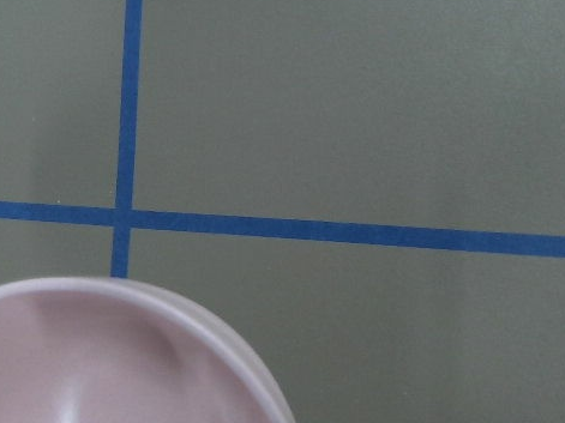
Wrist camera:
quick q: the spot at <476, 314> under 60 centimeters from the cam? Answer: yes
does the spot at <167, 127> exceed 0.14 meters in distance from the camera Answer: yes
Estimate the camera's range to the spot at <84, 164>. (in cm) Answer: The depth is 30.7 centimeters.
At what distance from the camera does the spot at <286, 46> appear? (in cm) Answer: Depth: 29.0 centimeters.
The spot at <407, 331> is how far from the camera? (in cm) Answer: It's about 27.9 centimeters away.
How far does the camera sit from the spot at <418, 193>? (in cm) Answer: Close to 27.9 centimeters.
